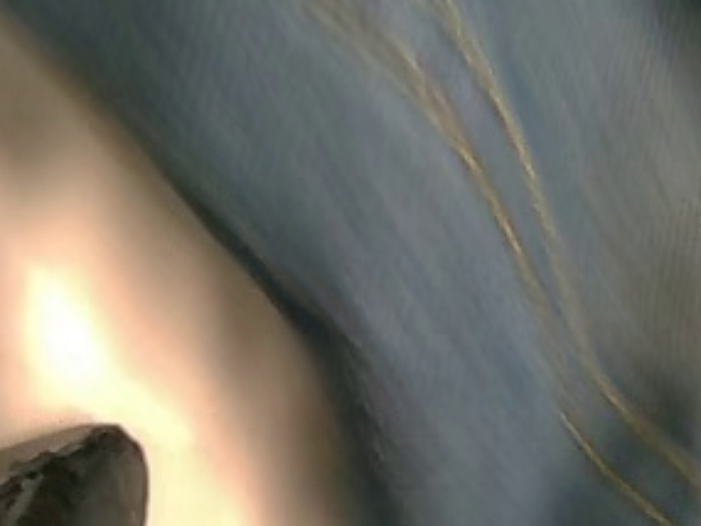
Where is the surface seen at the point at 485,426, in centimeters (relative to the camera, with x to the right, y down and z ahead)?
(1.3, 1.6, 9.4)

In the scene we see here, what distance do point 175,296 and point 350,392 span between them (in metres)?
0.019

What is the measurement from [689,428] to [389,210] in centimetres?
4.6

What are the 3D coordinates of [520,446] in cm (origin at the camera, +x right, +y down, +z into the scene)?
(1.7, 1.8, 9.7)

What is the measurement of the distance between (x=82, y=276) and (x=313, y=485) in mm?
30

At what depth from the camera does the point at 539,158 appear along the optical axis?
9.8cm

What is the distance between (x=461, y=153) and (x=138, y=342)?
1.44 inches

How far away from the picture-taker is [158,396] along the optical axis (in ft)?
0.316

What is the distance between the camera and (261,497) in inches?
3.81

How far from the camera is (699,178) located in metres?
0.107

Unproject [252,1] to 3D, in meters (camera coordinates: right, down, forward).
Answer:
(-0.008, -0.021, 0.080)

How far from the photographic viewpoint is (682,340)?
10.6cm

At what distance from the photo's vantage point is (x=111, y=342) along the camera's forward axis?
96 millimetres

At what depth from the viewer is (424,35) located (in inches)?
3.40

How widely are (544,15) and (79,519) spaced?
0.065 metres

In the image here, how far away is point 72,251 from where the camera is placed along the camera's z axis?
0.311ft

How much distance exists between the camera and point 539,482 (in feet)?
0.322
